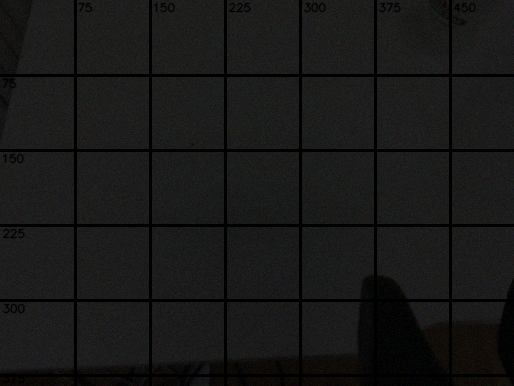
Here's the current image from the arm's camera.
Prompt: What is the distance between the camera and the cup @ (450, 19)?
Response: 21.6 inches.

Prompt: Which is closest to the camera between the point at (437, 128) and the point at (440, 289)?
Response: The point at (440, 289).

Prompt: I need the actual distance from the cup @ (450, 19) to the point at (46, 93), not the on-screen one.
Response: 18.4 inches.

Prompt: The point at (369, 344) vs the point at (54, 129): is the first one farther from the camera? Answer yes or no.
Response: No.

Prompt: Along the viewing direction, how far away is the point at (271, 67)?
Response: 23.4 inches.

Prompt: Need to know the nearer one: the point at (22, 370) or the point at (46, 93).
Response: The point at (22, 370).

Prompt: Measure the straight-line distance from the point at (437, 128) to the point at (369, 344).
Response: 19.4 inches.

